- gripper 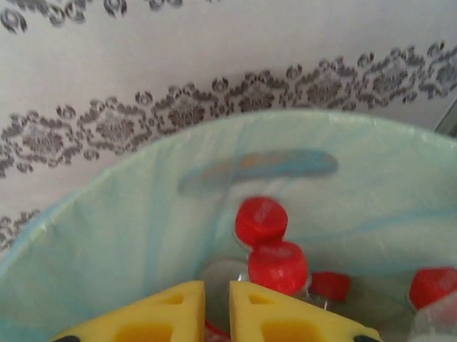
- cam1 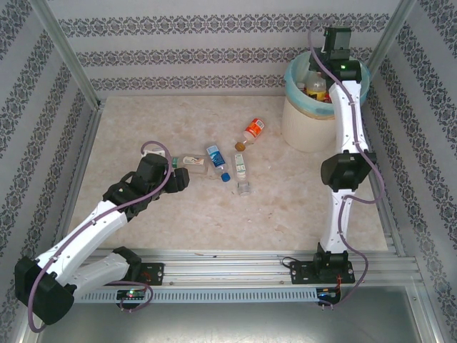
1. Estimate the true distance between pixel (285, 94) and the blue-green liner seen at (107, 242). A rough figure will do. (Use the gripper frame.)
20 centimeters
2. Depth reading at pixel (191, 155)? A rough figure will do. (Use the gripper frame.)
17 centimeters
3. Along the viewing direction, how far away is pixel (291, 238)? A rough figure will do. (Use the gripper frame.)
24 centimeters
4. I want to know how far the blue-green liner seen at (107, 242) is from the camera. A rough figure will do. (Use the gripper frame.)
16 centimeters
